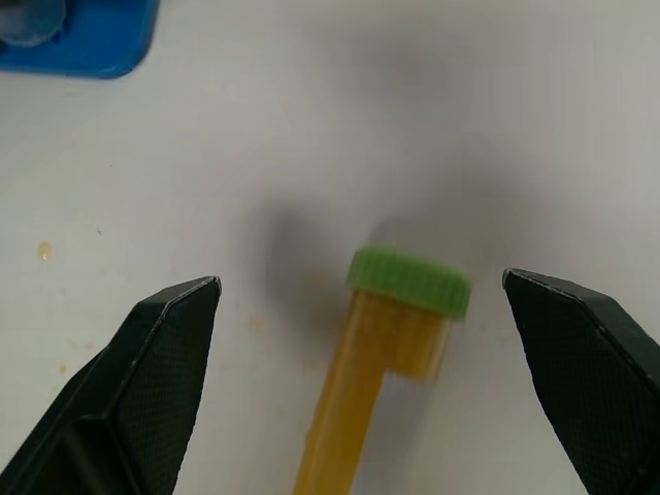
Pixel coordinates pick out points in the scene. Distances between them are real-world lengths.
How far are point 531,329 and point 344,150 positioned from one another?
7.8 cm

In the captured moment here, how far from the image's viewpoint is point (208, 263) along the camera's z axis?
12.8 cm

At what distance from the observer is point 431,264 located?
0.368 ft

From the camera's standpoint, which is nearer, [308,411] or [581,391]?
[581,391]

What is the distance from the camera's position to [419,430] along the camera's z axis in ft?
0.37

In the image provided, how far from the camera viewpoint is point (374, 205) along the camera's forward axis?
129 mm

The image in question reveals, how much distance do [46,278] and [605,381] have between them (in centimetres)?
15.3

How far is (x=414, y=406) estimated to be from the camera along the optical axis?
0.371 ft

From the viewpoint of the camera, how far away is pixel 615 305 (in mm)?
71

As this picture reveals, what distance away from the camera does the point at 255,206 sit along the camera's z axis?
0.431 ft

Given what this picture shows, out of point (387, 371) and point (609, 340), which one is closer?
point (609, 340)

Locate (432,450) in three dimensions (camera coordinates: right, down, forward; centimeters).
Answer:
(2.9, 5.6, 11.1)

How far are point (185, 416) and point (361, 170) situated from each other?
3.48 inches

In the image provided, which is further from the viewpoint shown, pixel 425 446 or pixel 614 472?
pixel 425 446

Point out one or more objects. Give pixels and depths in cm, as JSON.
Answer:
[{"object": "green cap", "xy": [409, 282], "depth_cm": 10.8}]

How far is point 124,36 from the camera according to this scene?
141mm

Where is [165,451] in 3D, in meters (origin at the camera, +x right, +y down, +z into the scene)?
(-0.027, 0.034, 0.067)

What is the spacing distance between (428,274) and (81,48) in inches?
5.50
